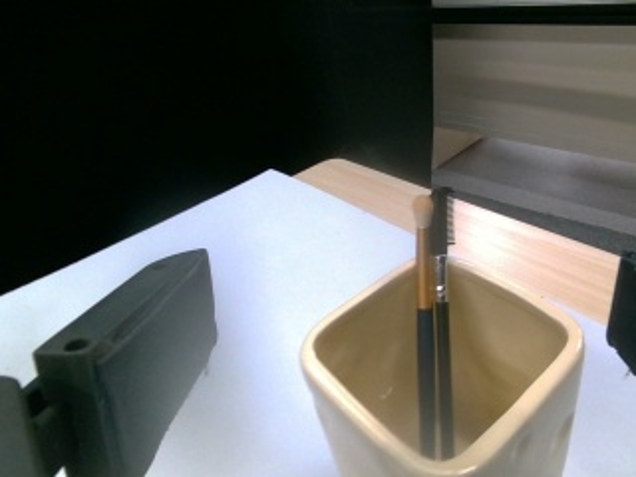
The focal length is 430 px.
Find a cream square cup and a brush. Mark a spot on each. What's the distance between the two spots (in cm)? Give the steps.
Cream square cup: at (515, 338), depth ≈ 18.2 cm
Brush: at (422, 205), depth ≈ 18.3 cm
Offset in the image plane ≈ 6.9 cm
Depth offset = 18.3 − 18.2 = 0.1 cm
Straight-line distance = √(offset in the image plane² + depth offset²) = √(6.9² + 0.1²) = 6.9 cm
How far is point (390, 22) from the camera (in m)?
1.156
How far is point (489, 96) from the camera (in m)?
1.484
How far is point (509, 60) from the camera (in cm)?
137.2
